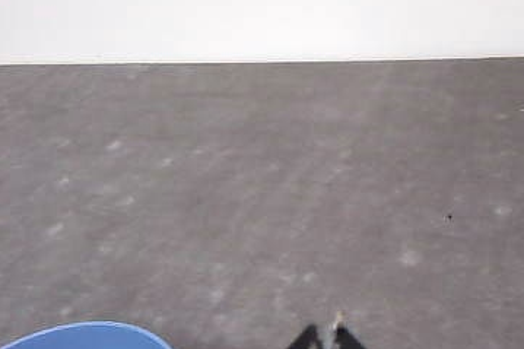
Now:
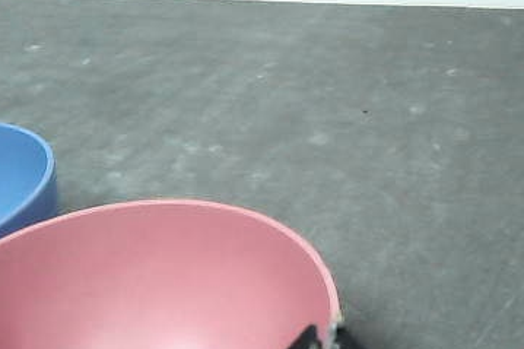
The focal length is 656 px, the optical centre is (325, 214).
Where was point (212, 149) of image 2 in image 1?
[307, 278]
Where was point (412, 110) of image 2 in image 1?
[497, 212]
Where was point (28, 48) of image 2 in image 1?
[109, 146]
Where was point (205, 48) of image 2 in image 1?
[278, 135]
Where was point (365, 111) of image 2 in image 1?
[450, 217]
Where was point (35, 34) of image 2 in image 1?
[112, 125]
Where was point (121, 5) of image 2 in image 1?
[187, 77]
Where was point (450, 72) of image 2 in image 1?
out of view
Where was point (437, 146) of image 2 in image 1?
out of view
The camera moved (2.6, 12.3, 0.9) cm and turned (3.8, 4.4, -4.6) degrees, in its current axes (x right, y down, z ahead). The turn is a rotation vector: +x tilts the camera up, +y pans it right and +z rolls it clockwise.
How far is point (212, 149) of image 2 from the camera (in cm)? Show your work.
In image 1: (307, 278)
Lens distortion: small
With the camera's turn undone = (307, 278) rotated by (-3.8, -4.4, 4.6) degrees = (249, 319)
Disparity in y = 319 - 149 = 170 px
Pixels from centre = 319 - 214 = 105 px
Depth = (focal length * move down - pixels from centre * move ahead) / disparity = (656 * 12.3 - 105 * 0.9) / 170 = (8068.8 - 94.5) / 170 = 7974.3 / 170 = 46.9 cm
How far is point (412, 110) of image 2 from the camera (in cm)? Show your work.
In image 1: (497, 212)
Lens distortion: small
With the camera's turn undone = (497, 212) rotated by (-3.8, -4.4, 4.6) degrees = (442, 267)
Disparity in y = 267 - 110 = 157 px
Pixels from centre = 267 - 214 = 53 px
Depth = (focal length * move down - pixels from centre * move ahead) / disparity = (656 * 12.3 - 53 * 0.9) / 157 = (8068.8 - 47.7) / 157 = 8021.1 / 157 = 51.1 cm
